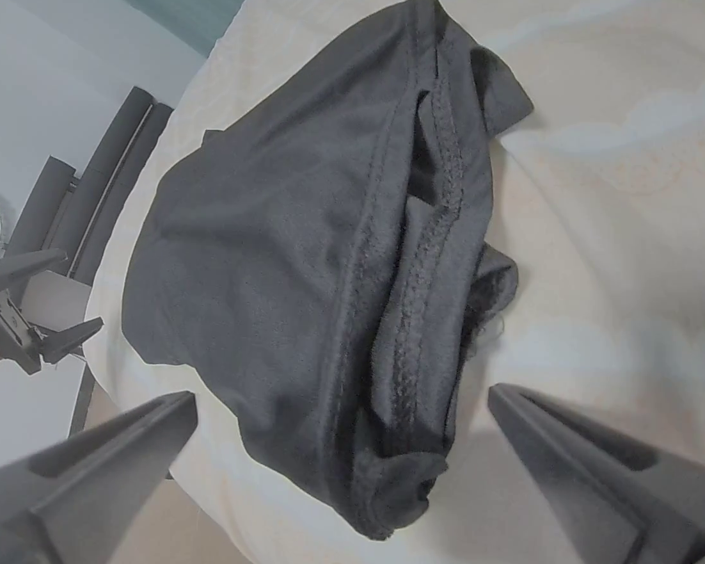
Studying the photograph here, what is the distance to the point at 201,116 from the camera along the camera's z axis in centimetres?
41.9

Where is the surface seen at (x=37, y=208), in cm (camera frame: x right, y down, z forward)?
(-162.1, -31.7, 124.9)

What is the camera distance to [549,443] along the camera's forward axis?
65mm

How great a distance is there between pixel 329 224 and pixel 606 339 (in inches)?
3.84

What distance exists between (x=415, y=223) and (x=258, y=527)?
6.02 inches

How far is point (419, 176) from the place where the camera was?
4.40 inches

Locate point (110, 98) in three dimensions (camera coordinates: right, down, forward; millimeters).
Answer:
(-1578, -1142, 1612)

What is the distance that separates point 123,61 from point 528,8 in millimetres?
2264

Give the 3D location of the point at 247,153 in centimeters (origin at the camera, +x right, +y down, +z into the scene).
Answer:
(-6.4, -7.7, 18.5)

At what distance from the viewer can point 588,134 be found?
96mm

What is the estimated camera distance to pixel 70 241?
4.579 ft

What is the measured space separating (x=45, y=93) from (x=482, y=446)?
2.552 meters

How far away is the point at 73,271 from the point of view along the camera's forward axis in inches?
56.09

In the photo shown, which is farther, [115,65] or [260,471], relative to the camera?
[115,65]

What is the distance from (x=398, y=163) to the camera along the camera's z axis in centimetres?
10.5

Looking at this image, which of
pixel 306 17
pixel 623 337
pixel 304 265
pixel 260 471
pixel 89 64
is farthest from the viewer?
pixel 89 64

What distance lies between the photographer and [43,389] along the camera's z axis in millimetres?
1622

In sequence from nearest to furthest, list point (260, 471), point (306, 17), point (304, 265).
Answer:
point (304, 265) < point (260, 471) < point (306, 17)

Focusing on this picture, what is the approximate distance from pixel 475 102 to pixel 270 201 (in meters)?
0.095

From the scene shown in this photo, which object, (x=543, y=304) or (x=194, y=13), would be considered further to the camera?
(x=194, y=13)

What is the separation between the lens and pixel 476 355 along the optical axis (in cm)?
10.3

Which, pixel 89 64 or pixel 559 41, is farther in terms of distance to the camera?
pixel 89 64

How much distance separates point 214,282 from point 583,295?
0.500 ft
